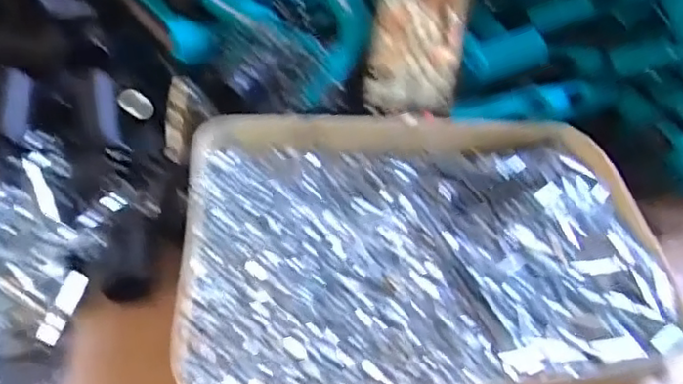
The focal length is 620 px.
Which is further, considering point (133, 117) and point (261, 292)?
point (133, 117)

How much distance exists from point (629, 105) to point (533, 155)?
0.146m

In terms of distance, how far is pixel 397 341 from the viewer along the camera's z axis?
0.373m

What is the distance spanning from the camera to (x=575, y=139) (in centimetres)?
51.9

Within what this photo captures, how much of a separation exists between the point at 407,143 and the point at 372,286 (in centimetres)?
14.8

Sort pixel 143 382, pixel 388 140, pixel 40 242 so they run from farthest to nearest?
pixel 388 140 → pixel 40 242 → pixel 143 382

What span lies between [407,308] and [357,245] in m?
0.061

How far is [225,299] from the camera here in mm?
381

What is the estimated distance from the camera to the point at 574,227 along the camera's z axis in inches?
17.87

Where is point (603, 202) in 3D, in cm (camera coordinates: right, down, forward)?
(20.8, 0.8, 48.0)

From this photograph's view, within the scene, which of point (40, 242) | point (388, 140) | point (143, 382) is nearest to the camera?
point (143, 382)

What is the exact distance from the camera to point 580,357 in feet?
1.246

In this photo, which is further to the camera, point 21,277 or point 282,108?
point 282,108

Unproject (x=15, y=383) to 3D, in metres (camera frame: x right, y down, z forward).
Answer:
(-0.204, 0.119, 0.402)

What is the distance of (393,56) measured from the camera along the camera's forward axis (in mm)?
525

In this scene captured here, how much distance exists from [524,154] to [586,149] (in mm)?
53

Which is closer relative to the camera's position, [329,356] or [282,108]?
[329,356]

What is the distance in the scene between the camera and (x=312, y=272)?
40.3cm

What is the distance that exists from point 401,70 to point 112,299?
0.288 metres

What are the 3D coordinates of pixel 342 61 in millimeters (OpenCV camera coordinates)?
(1, -115, 533)

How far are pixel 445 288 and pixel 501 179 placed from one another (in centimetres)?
13.3

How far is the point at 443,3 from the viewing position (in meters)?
0.517

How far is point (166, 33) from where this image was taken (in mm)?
546
